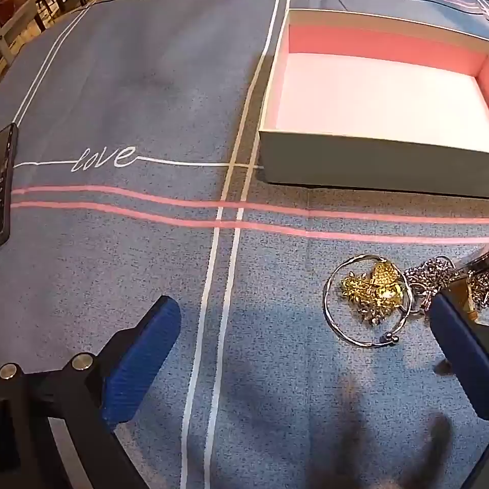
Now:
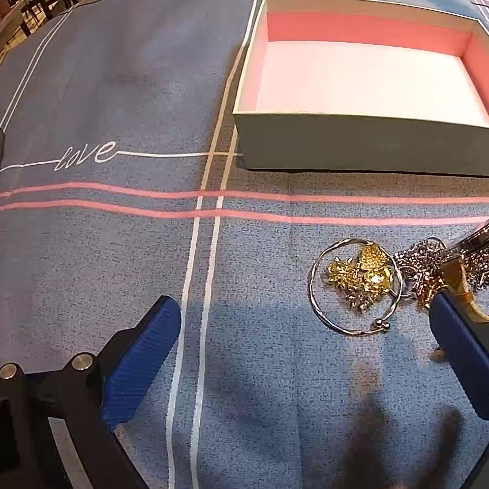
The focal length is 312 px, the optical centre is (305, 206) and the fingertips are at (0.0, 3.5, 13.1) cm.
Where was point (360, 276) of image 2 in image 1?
[373, 291]
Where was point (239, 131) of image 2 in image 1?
[261, 145]
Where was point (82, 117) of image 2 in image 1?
[100, 118]
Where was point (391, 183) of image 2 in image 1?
[405, 202]
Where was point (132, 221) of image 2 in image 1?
[152, 228]
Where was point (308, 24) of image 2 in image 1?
[329, 39]
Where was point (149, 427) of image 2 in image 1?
[163, 429]
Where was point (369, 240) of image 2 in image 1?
[382, 256]
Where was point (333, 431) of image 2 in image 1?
[342, 435]
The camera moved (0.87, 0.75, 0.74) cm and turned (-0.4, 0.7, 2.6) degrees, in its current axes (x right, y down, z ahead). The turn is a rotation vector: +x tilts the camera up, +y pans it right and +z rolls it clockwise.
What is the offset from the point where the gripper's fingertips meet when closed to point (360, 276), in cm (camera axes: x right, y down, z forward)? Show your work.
In image 1: (373, 291)
Lens distortion: small
With the camera's turn undone = (373, 291) rotated by (0.4, -0.7, -2.6) degrees = (373, 285)
Shift in x = 373 - 360 = 13 px
Pixels from centre = 373 - 305 = 68 px
Depth = (focal length * move right - pixels from centre * move ahead) / shift = (312 * 0.87 - 68 * 0.74) / 13 = (271.44 - 50.32) / 13 = 221.12 / 13 = 17.0 cm
Right of the camera = (x - centre x) * depth / focal length = (360 - 305) * 17.0 / 312 = 3.0 cm
Down from the camera = (y - centre y) * depth / focal length = (276 - 206) * 17.0 / 312 = 3.8 cm
Offset = (right, down, depth) - fingertips = (3.0, 3.8, 17.0) - (0.0, 3.5, 13.1) = (3.0, 0.3, 3.9) cm
Between the fingers? no
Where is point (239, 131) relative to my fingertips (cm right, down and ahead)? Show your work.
In image 1: (261, 145)
Lens distortion: too large to triangulate
Estimated depth ~ 16.1 cm
Right of the camera ~ -3.6 cm
Down from the camera ~ -4.0 cm
Offset = (right, down, depth) - fingertips = (-3.6, -4.0, 16.1) - (0.0, 3.5, 13.1) = (-3.6, -7.5, 3.0) cm
Between the fingers? no
